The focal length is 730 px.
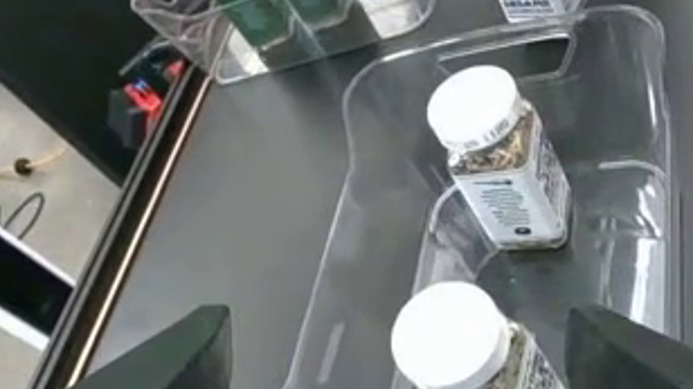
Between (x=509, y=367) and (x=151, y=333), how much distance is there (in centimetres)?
32.6

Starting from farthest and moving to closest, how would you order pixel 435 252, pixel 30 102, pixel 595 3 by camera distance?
pixel 30 102 → pixel 595 3 → pixel 435 252

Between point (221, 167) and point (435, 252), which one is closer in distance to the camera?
point (435, 252)

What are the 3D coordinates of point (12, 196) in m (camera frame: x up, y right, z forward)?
(-0.008, -1.187, 2.561)

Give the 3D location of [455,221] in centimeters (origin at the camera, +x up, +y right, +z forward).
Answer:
(-1.7, 6.8, 45.7)

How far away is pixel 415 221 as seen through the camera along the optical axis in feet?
1.494

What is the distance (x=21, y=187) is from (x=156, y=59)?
3.395 feet

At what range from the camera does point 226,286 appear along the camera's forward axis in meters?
0.527

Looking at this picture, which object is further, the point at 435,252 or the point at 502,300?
the point at 435,252

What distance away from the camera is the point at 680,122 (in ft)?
1.396

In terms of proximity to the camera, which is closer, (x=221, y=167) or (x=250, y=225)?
(x=250, y=225)

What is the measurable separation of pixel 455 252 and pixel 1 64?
1535mm

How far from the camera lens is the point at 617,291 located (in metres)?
0.381

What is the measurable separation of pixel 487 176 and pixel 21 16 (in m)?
1.612

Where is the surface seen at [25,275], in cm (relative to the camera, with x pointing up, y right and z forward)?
(-17.1, -67.7, 152.1)

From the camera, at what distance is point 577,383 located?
0.337 ft

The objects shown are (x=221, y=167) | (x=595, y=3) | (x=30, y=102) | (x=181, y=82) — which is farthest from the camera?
(x=30, y=102)

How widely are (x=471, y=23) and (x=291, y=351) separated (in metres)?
0.287

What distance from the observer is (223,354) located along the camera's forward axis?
99 mm

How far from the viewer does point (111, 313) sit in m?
0.569

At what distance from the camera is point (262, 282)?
512 millimetres

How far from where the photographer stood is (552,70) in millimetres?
394

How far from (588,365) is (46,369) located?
0.526 m
